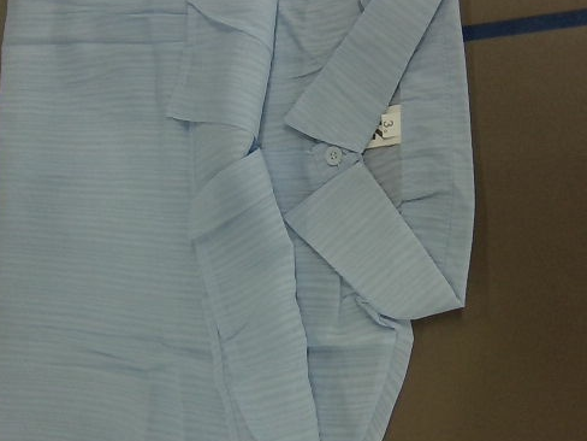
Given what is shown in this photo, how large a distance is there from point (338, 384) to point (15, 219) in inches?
11.79

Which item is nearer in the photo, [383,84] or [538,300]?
[538,300]

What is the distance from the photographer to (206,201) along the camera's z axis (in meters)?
0.39

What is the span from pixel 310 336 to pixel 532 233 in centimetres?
14.4

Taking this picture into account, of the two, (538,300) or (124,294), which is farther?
(124,294)

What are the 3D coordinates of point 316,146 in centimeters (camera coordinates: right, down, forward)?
(1.5, -4.9, 36.6)

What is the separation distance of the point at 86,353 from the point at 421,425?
24.3 cm

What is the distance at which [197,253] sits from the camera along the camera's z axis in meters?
0.39

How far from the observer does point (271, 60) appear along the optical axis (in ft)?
1.26

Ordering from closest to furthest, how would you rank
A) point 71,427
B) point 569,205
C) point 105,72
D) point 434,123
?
1. point 569,205
2. point 434,123
3. point 71,427
4. point 105,72

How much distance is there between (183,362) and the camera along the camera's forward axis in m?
0.38

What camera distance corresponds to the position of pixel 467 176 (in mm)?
329

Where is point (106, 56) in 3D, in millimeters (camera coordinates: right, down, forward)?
(-151, -132, 441)

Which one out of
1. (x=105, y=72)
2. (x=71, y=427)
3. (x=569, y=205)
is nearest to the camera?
(x=569, y=205)

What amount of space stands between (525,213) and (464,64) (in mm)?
96

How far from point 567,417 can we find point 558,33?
21.1 cm

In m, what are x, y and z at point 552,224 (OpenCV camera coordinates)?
(0.143, 0.002, 0.310)

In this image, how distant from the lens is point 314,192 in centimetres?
36.3

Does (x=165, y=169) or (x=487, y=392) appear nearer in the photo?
(x=487, y=392)

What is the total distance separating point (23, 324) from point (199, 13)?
0.902 feet

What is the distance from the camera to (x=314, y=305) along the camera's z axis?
0.35 meters

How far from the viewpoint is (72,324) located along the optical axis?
0.42 meters

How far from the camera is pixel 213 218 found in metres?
0.39
